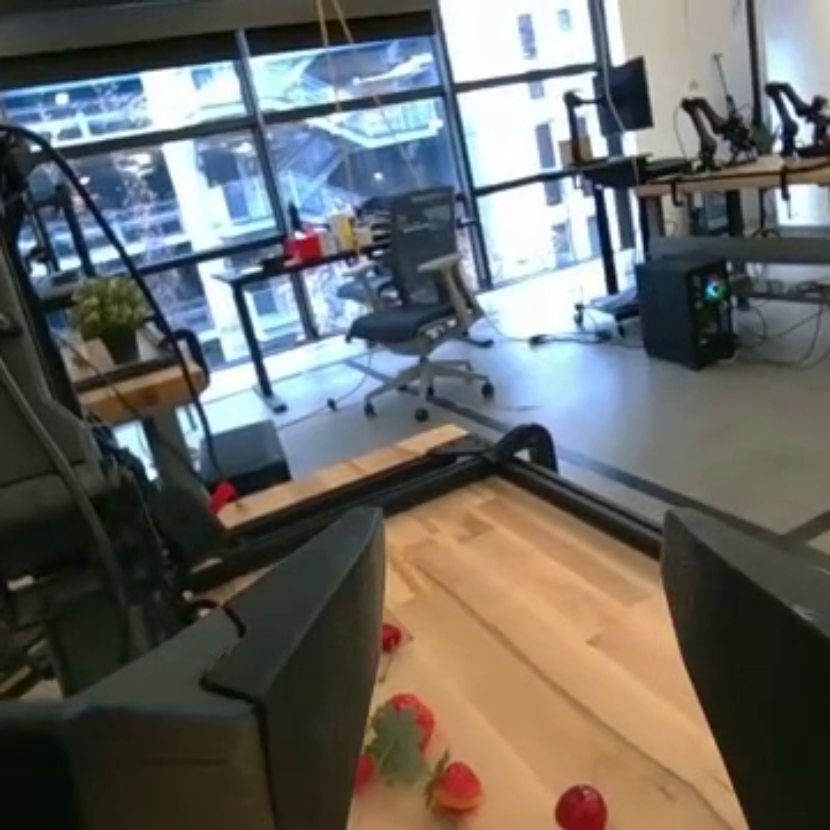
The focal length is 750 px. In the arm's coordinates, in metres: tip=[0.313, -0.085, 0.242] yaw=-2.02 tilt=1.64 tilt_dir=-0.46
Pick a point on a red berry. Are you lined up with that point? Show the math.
Red berry: pixel (406, 702)
Where the gripper would land if lowered vertically: below the image
Error right in the image ≈ -0.094 m
Error up in the image ≈ 0.263 m
Image right, in the arm's axes = (cos(yaw), sin(yaw)) = (cos(-2.02), sin(-2.02)) = (-0.434, -0.901)
Image up, in the arm's axes = (-sin(yaw), cos(yaw)) = (0.901, -0.434)
Move = error right · image right + error up · image up = -0.094 · (-0.434, -0.901) + 0.263 · (0.901, -0.434) = (0.278, -0.029) m
New position = tip + move = (0.313, -0.085) + (0.278, -0.029) = (0.591, -0.114) m
Length of the move = √(0.278² + (-0.029)²) = 0.280 m
Lined up (within 0.02 m)? 0.280 ≥ 0.02, so no
